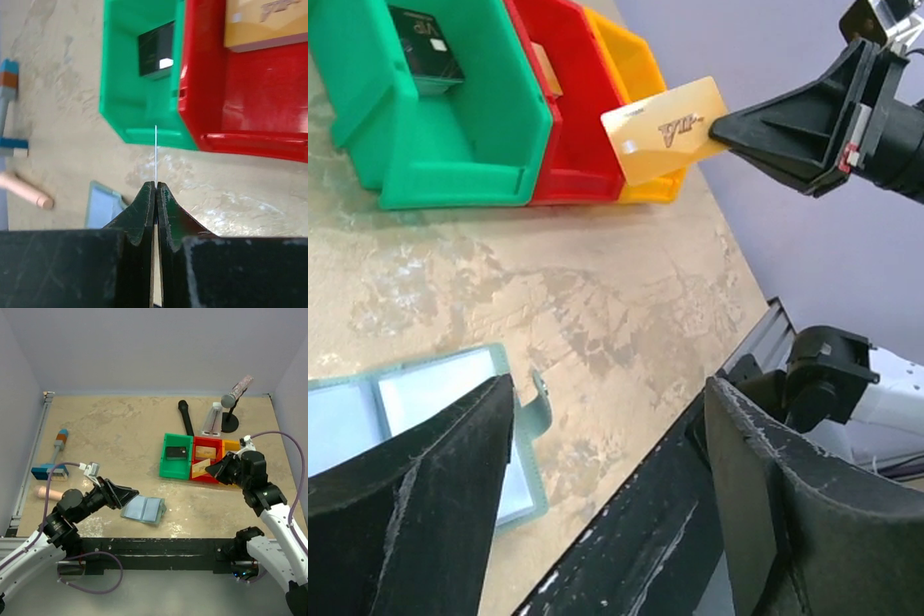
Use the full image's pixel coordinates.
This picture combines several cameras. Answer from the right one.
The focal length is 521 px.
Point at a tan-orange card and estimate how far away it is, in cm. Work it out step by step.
Location: (660, 130)
Edges: (616, 152), (725, 114)
Size in the image = √((725 - 616)² + (152 - 114)²) = 115 px
Real size ≈ 8.2 cm
Depth = focal length × real size / size in the image = 521 × 8.2 / 115 = 37.1 cm
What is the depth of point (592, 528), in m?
0.358
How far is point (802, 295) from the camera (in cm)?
79.4
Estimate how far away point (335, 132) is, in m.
0.310
